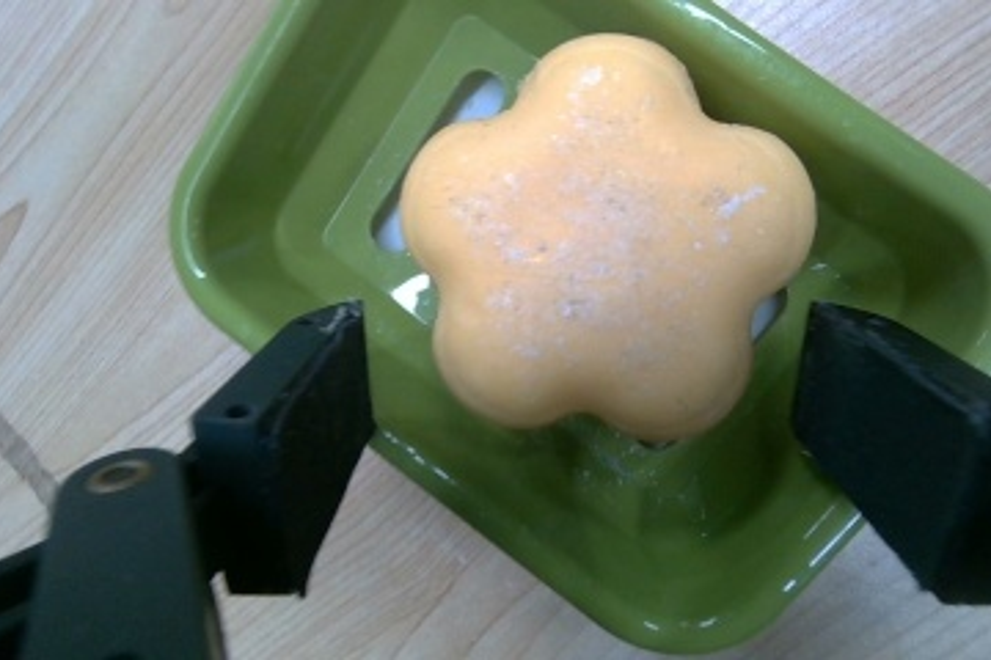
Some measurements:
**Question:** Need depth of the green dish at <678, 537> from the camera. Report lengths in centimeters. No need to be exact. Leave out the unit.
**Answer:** 12

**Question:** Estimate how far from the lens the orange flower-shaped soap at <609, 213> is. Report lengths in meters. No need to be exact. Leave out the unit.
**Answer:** 0.08

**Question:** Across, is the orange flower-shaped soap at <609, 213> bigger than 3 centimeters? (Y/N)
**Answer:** Y

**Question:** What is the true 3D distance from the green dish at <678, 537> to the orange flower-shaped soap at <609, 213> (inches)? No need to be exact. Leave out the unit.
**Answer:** 3

